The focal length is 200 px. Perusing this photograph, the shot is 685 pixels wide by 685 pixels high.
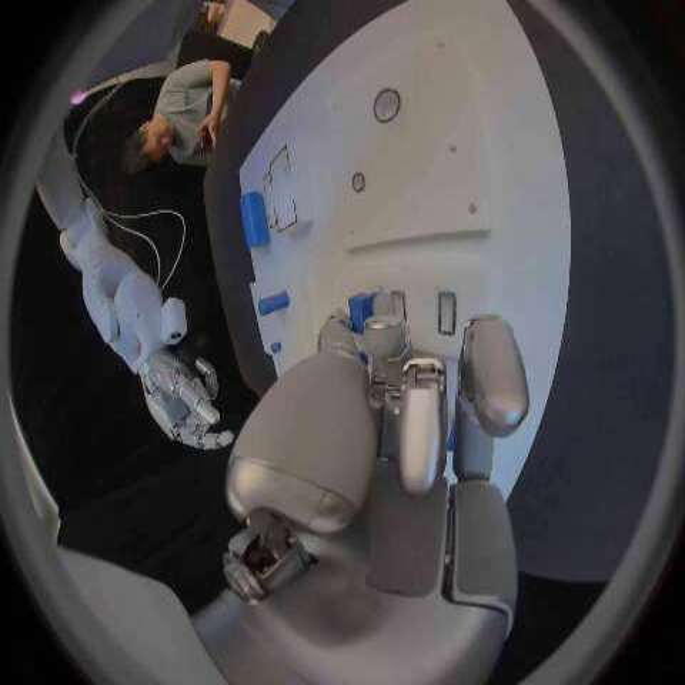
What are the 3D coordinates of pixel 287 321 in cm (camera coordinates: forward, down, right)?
(25.1, -2.3, -7.7)

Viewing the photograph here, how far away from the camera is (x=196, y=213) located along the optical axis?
15.78 inches

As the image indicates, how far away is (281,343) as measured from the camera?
10.91 inches

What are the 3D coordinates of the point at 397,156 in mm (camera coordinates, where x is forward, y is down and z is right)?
(104, -99, 34)

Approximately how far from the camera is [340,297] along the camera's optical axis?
180mm

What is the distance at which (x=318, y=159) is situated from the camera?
14.4 cm

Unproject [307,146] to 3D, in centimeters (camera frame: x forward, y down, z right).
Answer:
(14.7, -14.9, -3.6)

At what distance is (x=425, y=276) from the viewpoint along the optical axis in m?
0.12

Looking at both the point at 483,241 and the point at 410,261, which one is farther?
the point at 410,261

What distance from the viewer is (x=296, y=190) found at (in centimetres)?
15.8

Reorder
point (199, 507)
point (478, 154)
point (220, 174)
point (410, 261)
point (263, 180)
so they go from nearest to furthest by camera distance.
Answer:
point (478, 154)
point (410, 261)
point (263, 180)
point (220, 174)
point (199, 507)

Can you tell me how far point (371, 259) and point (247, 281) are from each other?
266 mm

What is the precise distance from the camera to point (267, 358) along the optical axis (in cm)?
35.5

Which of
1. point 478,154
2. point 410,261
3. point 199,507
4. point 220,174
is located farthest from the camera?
point 199,507

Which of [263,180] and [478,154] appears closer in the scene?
[478,154]

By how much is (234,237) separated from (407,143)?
335 mm

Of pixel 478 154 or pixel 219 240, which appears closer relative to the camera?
pixel 478 154

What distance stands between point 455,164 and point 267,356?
1.172 ft

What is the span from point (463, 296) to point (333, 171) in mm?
128

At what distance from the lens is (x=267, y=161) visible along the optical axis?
7.57 inches

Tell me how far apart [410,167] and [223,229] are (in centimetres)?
39.9

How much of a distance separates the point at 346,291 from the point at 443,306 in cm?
8.6

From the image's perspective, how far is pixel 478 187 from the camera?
0.08 m
